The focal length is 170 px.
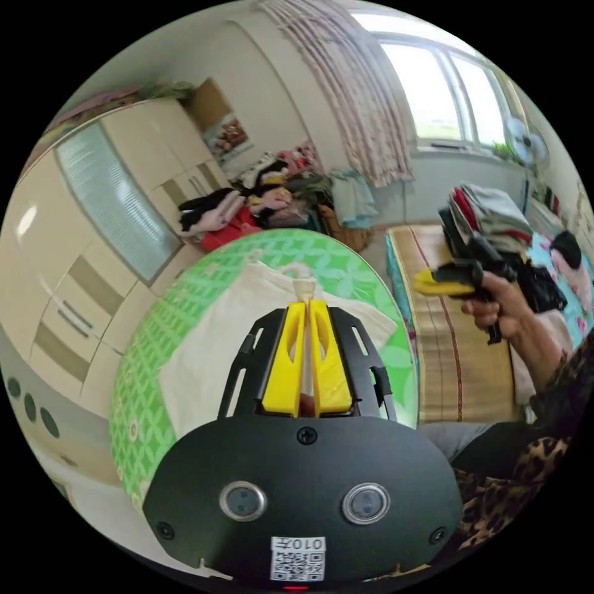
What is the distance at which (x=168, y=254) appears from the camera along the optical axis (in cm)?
113.4

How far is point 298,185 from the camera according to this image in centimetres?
145.4

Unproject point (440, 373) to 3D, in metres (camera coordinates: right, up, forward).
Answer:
(0.529, -0.261, 0.488)

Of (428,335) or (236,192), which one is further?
(236,192)

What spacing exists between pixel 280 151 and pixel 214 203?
1062mm

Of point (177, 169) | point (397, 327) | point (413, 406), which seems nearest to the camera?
point (413, 406)

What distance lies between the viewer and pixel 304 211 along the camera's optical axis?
1504 millimetres

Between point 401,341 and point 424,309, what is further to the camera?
point 424,309

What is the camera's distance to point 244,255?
28.88 inches

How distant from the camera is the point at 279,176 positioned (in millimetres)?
1398

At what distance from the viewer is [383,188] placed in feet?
4.82

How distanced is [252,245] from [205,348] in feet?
1.73

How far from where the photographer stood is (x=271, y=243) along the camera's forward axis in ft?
2.33

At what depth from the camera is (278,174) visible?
1392 millimetres

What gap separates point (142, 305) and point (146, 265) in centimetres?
29.5

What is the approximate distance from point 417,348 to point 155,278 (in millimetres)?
1650

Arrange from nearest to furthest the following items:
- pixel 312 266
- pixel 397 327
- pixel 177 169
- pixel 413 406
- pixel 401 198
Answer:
pixel 413 406, pixel 397 327, pixel 312 266, pixel 177 169, pixel 401 198

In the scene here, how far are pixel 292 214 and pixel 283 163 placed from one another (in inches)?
23.13

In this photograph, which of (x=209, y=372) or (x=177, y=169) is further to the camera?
(x=177, y=169)

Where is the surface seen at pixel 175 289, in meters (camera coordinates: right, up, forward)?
(-0.690, 0.077, 0.832)

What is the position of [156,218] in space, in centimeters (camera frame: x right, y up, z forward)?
(-112.5, 66.5, 100.2)

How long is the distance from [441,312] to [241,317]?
79.0 centimetres

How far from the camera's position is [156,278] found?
3.436 ft
